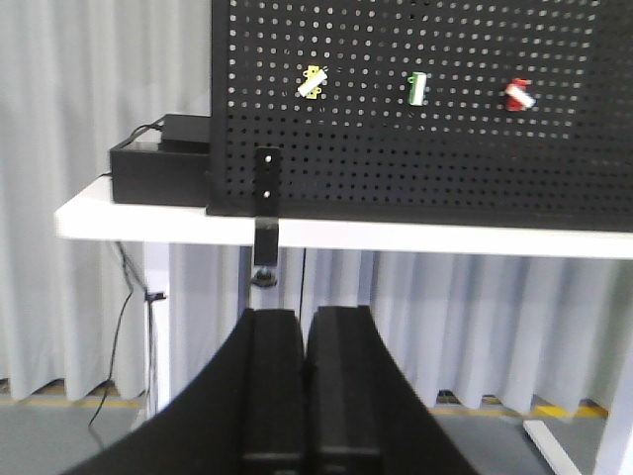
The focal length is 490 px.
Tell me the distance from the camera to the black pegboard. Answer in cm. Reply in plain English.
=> The range from the camera to the black pegboard is 63.6cm.
